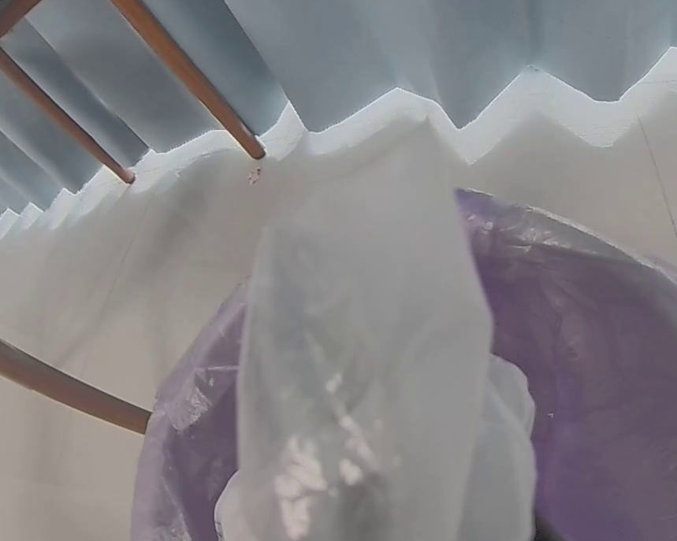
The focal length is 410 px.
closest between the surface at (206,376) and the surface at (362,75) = The surface at (206,376)
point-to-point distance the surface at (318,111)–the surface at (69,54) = 427mm
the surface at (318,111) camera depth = 551mm
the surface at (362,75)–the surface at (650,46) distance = 371mm
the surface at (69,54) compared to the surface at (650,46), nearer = The surface at (650,46)
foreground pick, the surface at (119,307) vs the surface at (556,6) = The surface at (556,6)
